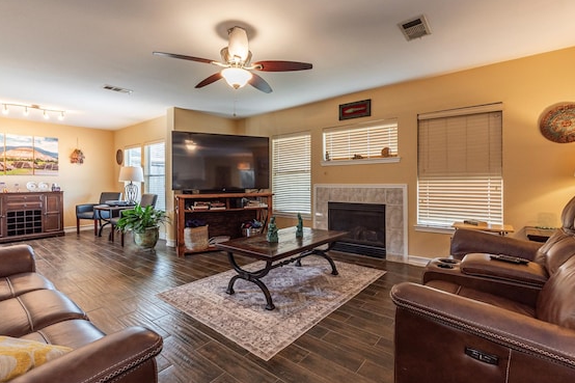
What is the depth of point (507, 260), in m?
1.68
